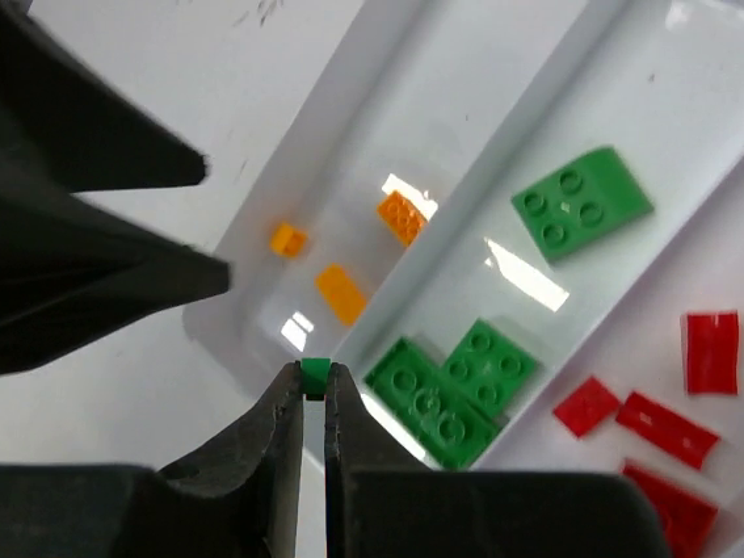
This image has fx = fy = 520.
[request] Tell me if the small green lego located at (591, 196) would slide into a 4.9 centimeters opening without touching the sides. Yes or no?
[reply] yes
[request] Depth reading at the orange lego located at (333, 282)? Measure in cm.
[reply] 27.9
[request] What would a ruler say the small green lego located at (591, 196) is, lengthwise? Measure in cm.
[reply] 4.6
[request] Give me the range from the camera to the small green lego located at (591, 196). Measure in cm.
[reply] 21.2
